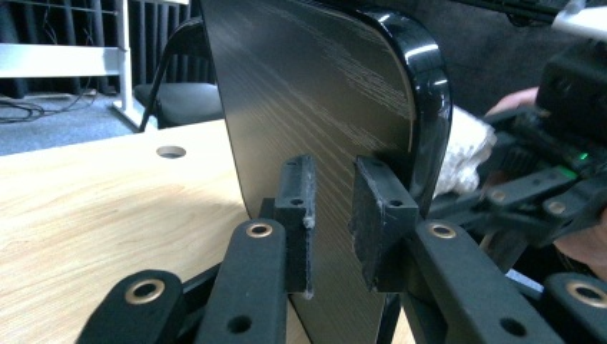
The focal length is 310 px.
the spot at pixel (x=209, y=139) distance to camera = 61.9 centimeters
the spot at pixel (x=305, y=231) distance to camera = 7.9 centimeters
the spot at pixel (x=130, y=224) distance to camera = 38.3 centimeters
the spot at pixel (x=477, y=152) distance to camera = 14.8 centimeters
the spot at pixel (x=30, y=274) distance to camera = 30.0 centimeters
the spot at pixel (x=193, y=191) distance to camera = 46.9 centimeters
